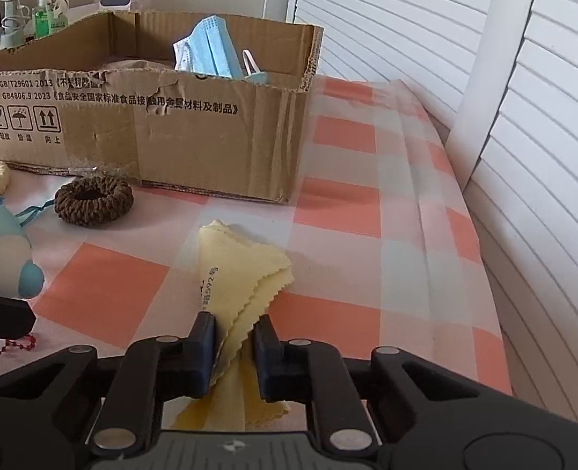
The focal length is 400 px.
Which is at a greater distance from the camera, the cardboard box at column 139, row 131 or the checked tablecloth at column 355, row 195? The checked tablecloth
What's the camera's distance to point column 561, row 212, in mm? 266 mm
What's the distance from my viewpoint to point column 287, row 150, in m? 0.225 m
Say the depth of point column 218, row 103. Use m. 0.209 m
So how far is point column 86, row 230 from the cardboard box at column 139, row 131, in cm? 6.8 cm
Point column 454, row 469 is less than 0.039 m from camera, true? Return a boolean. False
